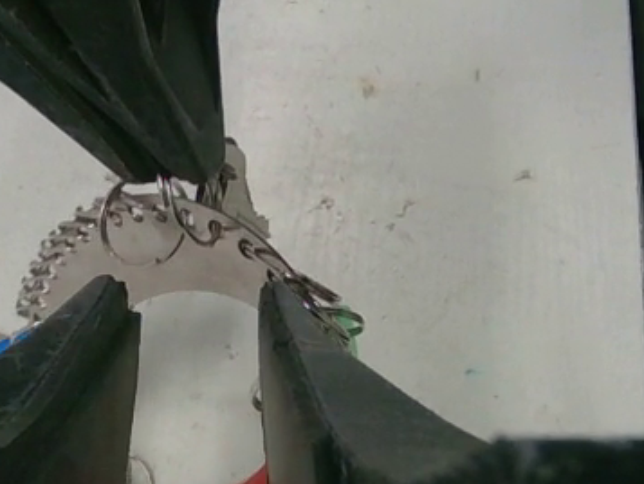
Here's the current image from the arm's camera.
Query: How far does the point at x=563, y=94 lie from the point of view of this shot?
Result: About 30.8cm.
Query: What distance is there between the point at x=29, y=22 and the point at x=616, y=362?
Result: My estimate is 21.3cm.
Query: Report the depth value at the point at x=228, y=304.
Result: It's roughly 27.3cm from the lens.
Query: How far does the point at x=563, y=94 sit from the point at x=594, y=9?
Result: Somewhere around 4.8cm.
